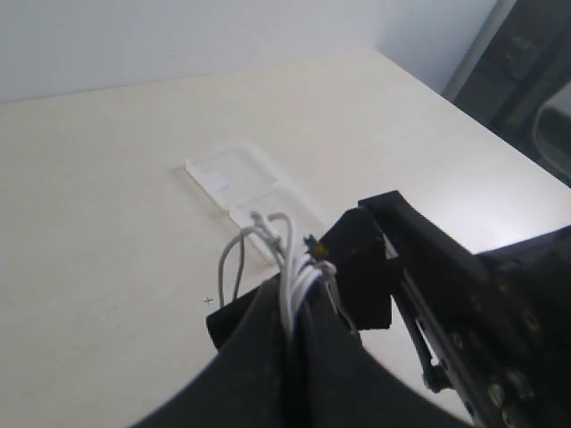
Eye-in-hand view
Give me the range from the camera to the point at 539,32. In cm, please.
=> 295.9 centimeters
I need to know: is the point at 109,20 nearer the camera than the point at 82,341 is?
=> no
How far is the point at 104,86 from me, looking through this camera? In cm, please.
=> 66.0 centimeters
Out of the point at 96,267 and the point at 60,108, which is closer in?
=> the point at 96,267
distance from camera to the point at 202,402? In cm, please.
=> 6.5 centimeters
